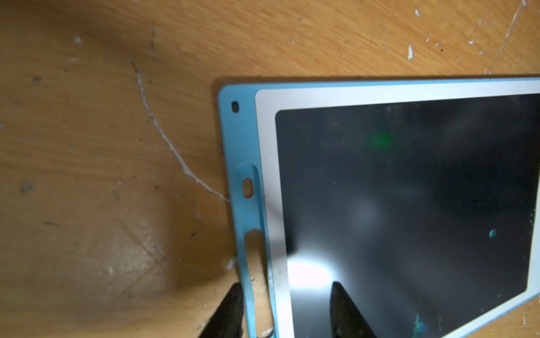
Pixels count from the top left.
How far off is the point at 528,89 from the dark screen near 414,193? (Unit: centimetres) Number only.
13.1
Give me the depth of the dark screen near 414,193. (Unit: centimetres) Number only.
13.0
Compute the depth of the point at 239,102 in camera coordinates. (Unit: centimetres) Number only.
9.7
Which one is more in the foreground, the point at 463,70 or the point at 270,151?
point at 270,151
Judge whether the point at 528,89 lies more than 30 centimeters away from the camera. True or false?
False
